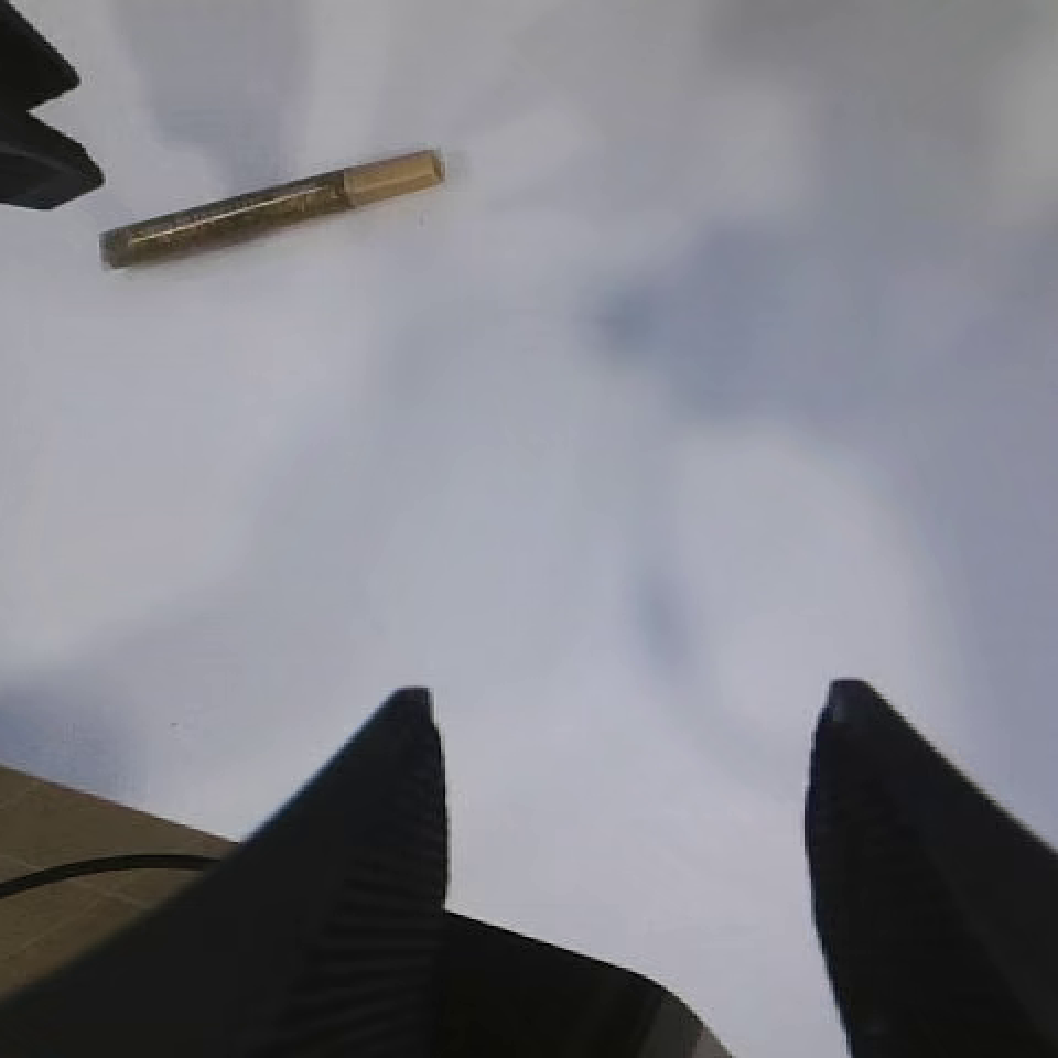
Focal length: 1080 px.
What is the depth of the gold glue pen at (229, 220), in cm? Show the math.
Real size: about 13.0 cm
Opposite edges: (101, 254), (441, 166)
Size in the image = sqrt((441 - 101)^2 + (254 - 166)^2) = 351 px
Depth = focal length * real size / size in the image = 1080 * 13.0 / 351 = 40.0 cm
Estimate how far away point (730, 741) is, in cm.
35.8
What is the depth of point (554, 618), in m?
0.370
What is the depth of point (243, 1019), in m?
0.062
